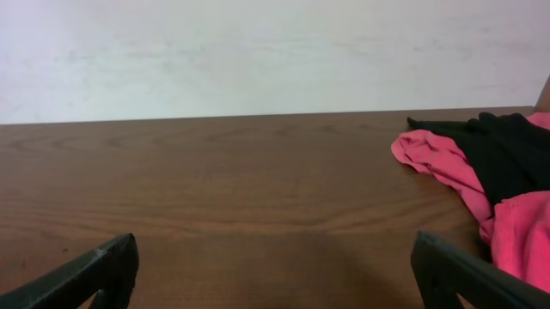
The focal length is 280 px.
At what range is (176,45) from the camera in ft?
1.761

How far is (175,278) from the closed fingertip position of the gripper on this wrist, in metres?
0.221

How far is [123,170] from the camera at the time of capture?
44.4cm

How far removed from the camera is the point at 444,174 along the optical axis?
0.381 meters

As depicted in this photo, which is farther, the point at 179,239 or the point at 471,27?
the point at 471,27

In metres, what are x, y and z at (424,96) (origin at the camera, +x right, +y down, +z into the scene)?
(0.317, -0.118, 0.577)

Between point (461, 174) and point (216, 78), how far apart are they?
45.4 cm

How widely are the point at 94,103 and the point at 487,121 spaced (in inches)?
30.81

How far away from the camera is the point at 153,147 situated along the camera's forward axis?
50.8 centimetres

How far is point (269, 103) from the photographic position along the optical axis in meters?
0.593

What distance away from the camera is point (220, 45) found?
0.535 metres

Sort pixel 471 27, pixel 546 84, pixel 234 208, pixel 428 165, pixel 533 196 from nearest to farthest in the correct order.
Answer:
pixel 533 196 < pixel 234 208 < pixel 428 165 < pixel 471 27 < pixel 546 84

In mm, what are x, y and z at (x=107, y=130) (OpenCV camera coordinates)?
(-345, -49, 581)

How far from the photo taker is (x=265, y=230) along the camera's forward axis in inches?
12.73

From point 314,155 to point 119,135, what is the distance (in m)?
0.393

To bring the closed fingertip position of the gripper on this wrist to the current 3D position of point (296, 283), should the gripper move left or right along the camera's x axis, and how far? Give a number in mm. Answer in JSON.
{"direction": "right", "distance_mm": 23}

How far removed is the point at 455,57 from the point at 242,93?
42.3 centimetres

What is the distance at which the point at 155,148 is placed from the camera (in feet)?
1.645

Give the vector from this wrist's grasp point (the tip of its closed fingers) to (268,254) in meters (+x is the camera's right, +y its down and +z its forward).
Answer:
(-0.004, 0.072, 0.200)

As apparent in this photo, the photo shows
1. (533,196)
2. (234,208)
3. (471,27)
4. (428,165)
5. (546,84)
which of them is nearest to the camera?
(533,196)

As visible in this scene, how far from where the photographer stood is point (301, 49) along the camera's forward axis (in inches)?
21.02

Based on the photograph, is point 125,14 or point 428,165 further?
point 125,14

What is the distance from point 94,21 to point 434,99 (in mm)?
692

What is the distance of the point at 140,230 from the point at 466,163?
43.6 cm

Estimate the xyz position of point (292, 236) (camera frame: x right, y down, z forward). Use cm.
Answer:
(2.3, 9.4, 31.4)

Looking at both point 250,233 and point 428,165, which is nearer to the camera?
point 250,233

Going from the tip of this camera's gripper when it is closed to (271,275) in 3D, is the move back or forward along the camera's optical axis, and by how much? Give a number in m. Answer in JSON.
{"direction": "forward", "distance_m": 0.178}
